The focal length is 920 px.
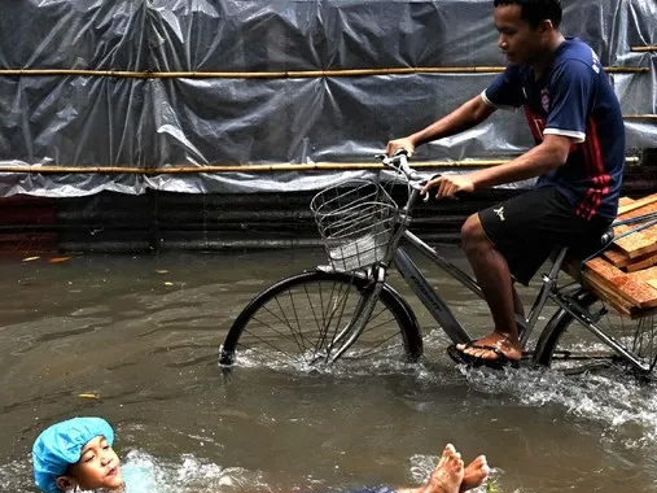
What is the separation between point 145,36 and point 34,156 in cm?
136

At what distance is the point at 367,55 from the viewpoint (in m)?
7.81

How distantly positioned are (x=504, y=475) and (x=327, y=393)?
1.23m

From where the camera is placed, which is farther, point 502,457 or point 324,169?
point 324,169

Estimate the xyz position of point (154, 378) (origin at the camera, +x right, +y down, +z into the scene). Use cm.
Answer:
(-101, 76, 532)

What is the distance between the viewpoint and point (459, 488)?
3.59 m

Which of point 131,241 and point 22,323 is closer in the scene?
point 22,323

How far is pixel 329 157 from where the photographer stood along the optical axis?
25.8 feet

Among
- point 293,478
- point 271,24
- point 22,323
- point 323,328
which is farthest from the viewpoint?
point 271,24

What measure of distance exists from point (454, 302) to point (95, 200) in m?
3.37

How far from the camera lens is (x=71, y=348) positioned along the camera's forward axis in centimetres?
581

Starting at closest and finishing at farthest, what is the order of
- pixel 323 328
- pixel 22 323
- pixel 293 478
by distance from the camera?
1. pixel 293 478
2. pixel 323 328
3. pixel 22 323

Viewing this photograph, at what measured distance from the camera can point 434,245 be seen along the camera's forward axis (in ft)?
26.1

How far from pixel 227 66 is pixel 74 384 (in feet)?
11.3

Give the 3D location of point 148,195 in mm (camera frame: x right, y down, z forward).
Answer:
(-1554, -438, 8001)

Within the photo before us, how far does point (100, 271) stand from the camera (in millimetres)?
7506

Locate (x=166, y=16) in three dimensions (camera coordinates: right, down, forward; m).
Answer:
(-1.32, -1.87, 7.63)

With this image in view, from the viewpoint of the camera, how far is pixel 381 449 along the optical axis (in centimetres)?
442

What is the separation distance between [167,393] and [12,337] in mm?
1477

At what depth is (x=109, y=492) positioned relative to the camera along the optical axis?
3.71 metres

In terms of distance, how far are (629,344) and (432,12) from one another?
12.2 ft

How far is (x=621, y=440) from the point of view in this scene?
443 centimetres

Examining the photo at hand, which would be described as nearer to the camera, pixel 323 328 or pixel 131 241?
pixel 323 328
